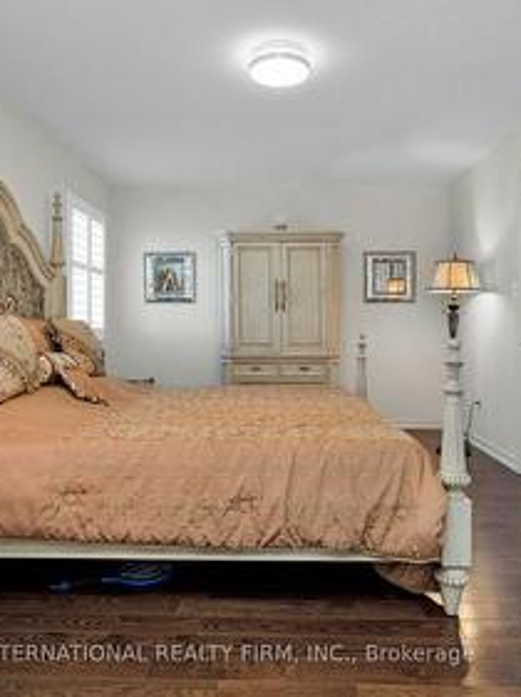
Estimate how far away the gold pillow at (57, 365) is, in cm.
292.6
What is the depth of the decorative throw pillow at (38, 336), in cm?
332.4
